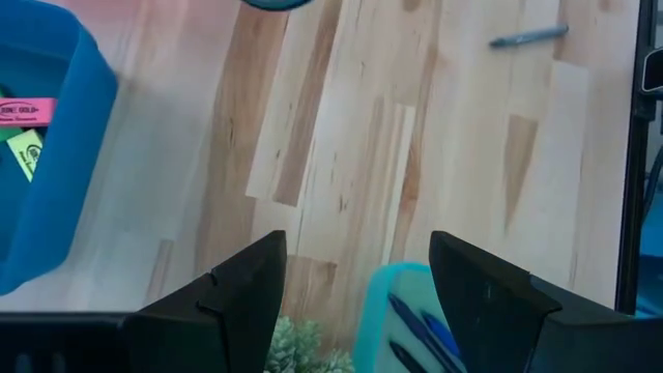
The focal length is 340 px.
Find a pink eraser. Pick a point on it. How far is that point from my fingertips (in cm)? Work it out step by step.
Where the fingertips would meet: at (364, 248), depth ~ 11.0 cm
Pink eraser: at (24, 112), depth ~ 24.9 cm
Ahead = object depth - fingertip depth = 24.9 - 11.0 = 13.9 cm
Right of the fingertips ~ -24.2 cm
Down from the fingertips ~ -7.7 cm
Total distance = sqrt(ahead**2 + right**2 + down**2) = sqrt(13.9**2 + (-24.2)**2 + (-7.7)**2) = 29.0 cm
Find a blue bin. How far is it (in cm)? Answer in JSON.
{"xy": [54, 66], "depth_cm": 26.8}
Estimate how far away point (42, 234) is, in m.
0.216
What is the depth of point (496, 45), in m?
0.332
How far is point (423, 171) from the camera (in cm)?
30.6
